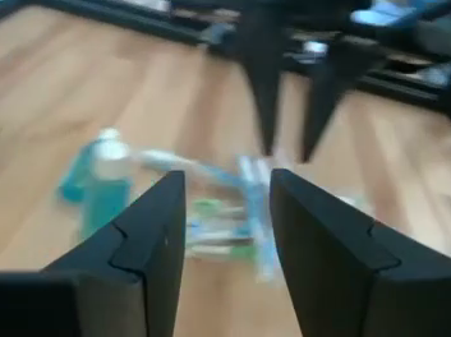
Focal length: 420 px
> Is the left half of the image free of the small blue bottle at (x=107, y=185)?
no
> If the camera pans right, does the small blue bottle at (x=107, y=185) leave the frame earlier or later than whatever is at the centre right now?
earlier
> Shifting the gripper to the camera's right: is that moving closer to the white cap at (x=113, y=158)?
no
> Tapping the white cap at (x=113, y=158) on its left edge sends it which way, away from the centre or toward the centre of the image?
toward the centre
